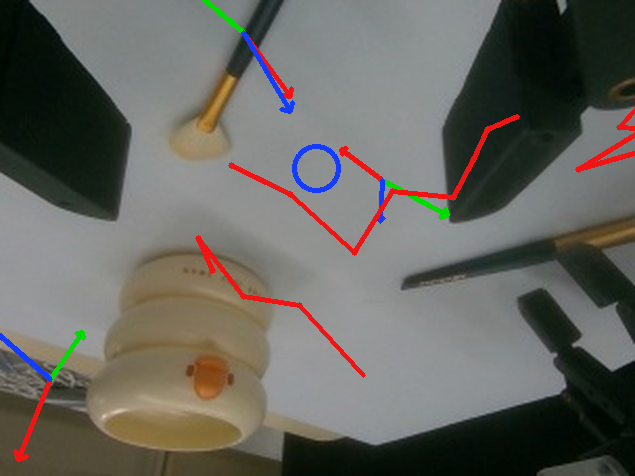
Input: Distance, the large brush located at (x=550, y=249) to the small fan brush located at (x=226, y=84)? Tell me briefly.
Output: It comes to 218 millimetres.
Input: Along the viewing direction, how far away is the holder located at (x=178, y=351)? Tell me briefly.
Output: Close to 245 millimetres.
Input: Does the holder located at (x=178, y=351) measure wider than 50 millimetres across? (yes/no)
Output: yes
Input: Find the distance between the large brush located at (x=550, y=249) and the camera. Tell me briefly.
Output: Around 285 millimetres.
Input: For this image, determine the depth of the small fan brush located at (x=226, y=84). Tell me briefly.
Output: Somewhere near 195 millimetres.
